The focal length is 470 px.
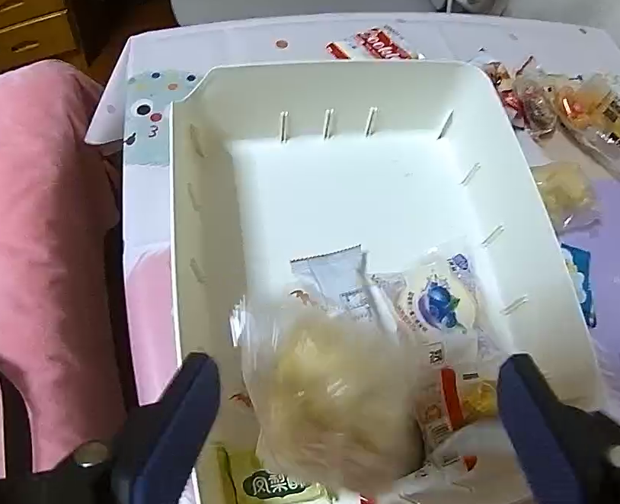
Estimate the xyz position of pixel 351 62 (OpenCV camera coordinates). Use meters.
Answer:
(0.029, -0.139, 0.326)

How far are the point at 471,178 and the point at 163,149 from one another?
26.4cm

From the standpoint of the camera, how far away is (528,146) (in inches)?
16.73

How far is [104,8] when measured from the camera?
1.373 m

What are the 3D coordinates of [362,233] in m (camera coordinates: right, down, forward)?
(0.041, -0.014, 0.365)

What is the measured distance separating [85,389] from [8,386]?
0.300 feet

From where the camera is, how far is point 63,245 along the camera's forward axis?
0.502 metres

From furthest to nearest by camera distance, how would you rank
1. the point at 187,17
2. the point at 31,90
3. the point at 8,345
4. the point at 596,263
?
1. the point at 187,17
2. the point at 31,90
3. the point at 8,345
4. the point at 596,263

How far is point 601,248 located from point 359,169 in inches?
9.56

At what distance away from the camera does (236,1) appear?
29.94 inches

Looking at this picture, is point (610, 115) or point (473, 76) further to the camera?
point (610, 115)

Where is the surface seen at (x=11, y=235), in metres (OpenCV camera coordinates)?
(-0.348, -0.017, 0.466)

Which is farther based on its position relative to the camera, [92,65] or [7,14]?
[92,65]

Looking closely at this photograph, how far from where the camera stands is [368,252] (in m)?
0.359

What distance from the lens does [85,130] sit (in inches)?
23.14

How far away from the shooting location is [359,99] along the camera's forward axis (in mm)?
364

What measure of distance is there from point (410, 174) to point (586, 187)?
0.525ft

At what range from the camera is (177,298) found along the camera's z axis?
0.243 metres

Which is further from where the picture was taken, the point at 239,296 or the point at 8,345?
the point at 8,345

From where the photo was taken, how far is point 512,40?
49.7 cm

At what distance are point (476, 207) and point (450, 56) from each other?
0.658 ft

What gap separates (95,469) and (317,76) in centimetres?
31.4

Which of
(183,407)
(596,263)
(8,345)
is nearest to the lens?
(183,407)
